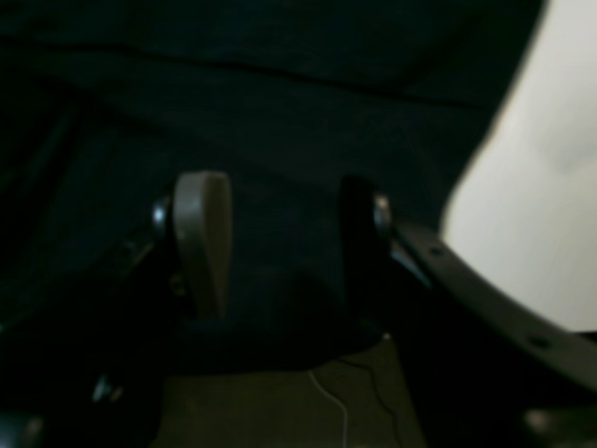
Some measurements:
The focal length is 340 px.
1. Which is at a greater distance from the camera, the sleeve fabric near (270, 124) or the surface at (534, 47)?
surface at (534, 47)
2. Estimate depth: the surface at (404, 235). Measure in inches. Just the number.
3.3
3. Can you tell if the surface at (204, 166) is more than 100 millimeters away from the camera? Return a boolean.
true
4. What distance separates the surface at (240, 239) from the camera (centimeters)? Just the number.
16.2
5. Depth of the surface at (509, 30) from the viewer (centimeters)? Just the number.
19.6
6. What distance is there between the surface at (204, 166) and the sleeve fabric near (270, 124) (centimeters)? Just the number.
3.8
